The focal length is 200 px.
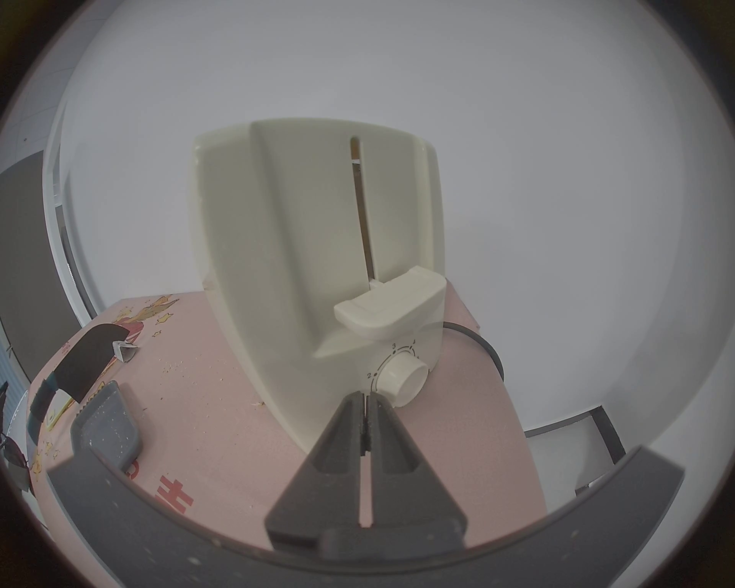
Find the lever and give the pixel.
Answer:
(390, 302)

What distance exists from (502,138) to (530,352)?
409 millimetres

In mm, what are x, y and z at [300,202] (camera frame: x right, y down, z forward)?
(-21, -28, 57)

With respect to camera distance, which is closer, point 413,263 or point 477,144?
point 413,263

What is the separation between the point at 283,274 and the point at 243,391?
14.7 centimetres

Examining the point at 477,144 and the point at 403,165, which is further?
the point at 477,144

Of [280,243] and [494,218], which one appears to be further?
[494,218]

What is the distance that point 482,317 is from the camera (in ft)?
1.09

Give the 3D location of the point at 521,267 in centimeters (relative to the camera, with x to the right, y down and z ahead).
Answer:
(25.9, -4.4, 28.1)

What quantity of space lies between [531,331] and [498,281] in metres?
0.14

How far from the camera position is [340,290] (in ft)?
0.24

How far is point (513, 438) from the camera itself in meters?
0.09

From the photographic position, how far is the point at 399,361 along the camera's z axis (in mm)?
98

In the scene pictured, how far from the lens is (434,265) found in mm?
106

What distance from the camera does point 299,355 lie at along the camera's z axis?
6.8cm

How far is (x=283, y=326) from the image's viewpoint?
2.44 inches

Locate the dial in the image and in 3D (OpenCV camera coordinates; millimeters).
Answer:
(402, 378), at (17, 41, 91)

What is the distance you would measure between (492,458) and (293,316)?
5.11 inches

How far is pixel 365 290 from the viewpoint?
8.2 cm
